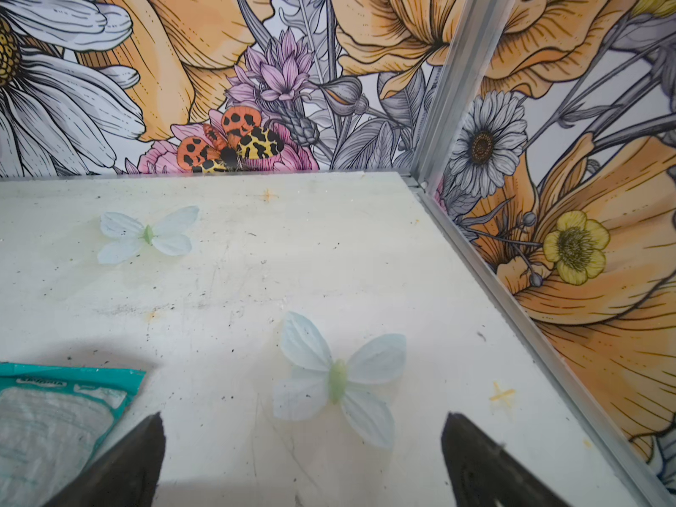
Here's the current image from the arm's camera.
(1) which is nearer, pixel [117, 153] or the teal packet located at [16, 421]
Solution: the teal packet located at [16, 421]
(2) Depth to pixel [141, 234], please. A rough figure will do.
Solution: 282 millimetres
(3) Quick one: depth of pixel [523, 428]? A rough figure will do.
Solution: 211 millimetres
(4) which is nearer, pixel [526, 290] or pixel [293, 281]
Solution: pixel [293, 281]
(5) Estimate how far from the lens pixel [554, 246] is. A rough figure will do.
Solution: 324 millimetres
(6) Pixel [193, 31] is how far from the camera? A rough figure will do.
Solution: 313 millimetres
